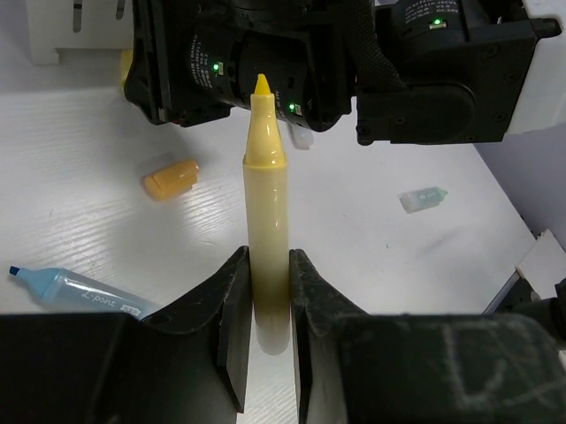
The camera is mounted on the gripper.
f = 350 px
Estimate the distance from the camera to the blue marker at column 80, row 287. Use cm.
22.5 centimeters.

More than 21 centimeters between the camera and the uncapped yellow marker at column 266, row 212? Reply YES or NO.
NO.

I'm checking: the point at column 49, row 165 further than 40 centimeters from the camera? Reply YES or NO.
NO.

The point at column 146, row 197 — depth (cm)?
28.5 centimeters.

